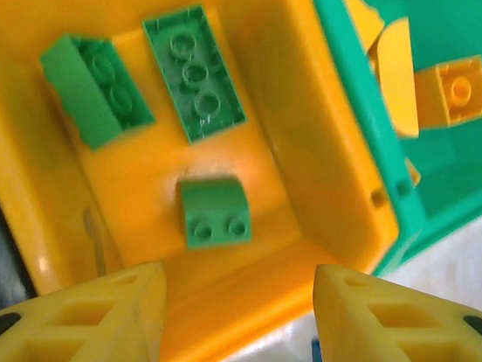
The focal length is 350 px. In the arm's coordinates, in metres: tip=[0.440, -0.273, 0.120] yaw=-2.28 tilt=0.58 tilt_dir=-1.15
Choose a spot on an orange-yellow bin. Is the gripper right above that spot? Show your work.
Orange-yellow bin: pixel (331, 160)
Going straight down, the gripper lands at: (200, 237)
Gap right in the image ≈ 0.047 m
Gap up in the image ≈ 0.035 m
Image right, in the arm's axes = (cos(yaw), sin(yaw)) = (cos(-2.28), sin(-2.28)) = (-0.651, -0.759)
Image up, in the arm's axes = (-sin(yaw), cos(yaw)) = (0.759, -0.651)
Move = gap right · image right + gap up · image up = 0.047 · (-0.651, -0.759) + 0.035 · (0.759, -0.651) = (-0.004, -0.058) m
Goal = tip + move = (0.440, -0.273) + (-0.004, -0.058) = (0.436, -0.331) m
Distance to move = √((-0.004)² + (-0.058)²) = 0.058 m
Lined up (within 0.02 m)? 0.058 ≥ 0.02, so no
